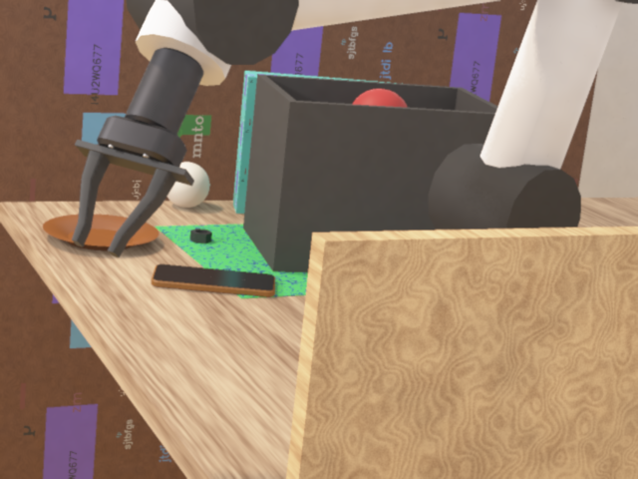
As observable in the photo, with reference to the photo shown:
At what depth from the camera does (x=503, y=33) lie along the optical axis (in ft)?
7.977

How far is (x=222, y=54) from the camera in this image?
1129 mm

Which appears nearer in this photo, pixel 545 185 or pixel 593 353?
pixel 593 353

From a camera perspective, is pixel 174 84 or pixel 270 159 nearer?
pixel 174 84

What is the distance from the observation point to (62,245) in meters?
1.697

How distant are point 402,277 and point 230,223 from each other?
1.004 meters

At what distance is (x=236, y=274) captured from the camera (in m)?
1.625

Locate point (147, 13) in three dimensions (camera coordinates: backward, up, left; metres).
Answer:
(-1.168, 0.200, 0.152)

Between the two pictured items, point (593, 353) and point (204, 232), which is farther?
point (204, 232)

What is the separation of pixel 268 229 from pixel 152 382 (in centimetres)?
45.9

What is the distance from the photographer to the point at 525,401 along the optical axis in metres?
0.982

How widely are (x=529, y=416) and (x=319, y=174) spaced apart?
72.2cm

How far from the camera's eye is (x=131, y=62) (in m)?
2.154

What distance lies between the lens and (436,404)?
94.8cm

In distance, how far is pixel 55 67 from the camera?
2.105 m

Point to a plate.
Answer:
(99,231)

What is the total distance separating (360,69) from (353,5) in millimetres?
1128

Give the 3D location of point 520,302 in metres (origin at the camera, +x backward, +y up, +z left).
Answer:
(-0.953, -0.046, -0.146)

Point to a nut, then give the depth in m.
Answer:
[200,236], 1.766 m
